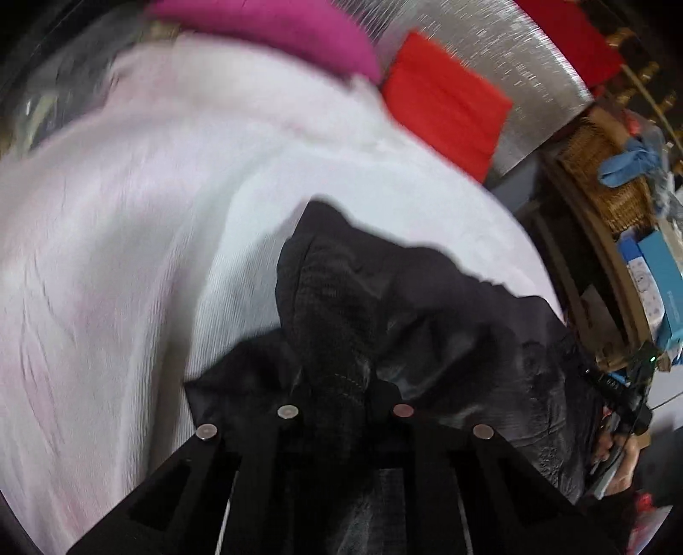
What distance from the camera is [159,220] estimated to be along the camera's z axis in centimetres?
15.0

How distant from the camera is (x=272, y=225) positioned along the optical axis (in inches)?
7.58

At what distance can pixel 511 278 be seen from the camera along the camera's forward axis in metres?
0.39

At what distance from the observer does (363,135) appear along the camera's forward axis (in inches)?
13.66

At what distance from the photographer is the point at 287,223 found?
7.88 inches

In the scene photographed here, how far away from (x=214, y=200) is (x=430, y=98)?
616 millimetres

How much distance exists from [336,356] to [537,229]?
1165 mm

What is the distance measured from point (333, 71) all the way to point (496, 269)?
406 mm

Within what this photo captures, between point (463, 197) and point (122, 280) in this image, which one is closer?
point (122, 280)

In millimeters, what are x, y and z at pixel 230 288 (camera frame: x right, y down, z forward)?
(-69, -3, 154)

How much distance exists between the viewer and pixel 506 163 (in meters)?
0.74

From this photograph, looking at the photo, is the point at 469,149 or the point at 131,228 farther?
the point at 469,149

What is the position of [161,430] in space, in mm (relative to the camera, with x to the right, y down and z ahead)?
(-93, 71, 99)

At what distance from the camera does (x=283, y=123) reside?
0.959 feet

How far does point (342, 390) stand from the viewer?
0.323ft

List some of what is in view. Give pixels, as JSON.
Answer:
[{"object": "silver padded panel", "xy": [490, 56]}, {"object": "bunched black garment", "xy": [384, 316]}, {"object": "wicker basket", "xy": [588, 156]}, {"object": "pink cushion", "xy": [273, 30]}]

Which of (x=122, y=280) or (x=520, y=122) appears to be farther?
(x=520, y=122)

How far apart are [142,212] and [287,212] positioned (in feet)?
0.39
